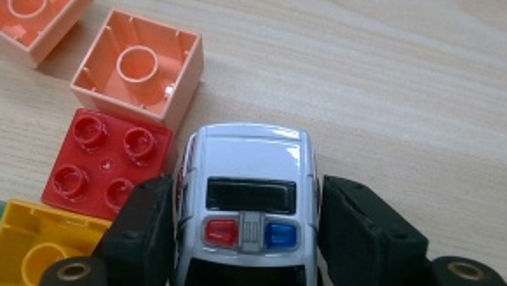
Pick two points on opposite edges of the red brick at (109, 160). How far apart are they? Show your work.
Physical span ≈ 3.1 cm
Opposite edges: (90, 215), (125, 119)
Span in the image = √((125 - 90)² + (215 - 119)²) = 102 px
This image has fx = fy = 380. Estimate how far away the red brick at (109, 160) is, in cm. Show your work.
Depth = focal length × physical span / span in the image = 380 × 3.1 / 102 = 11.5 cm
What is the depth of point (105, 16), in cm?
15.1
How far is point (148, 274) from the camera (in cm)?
7.1
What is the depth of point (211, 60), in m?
0.145
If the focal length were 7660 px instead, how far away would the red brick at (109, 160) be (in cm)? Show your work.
Depth = focal length × physical span / span in the image = 7660 × 3.1 / 102 = 232.8 cm
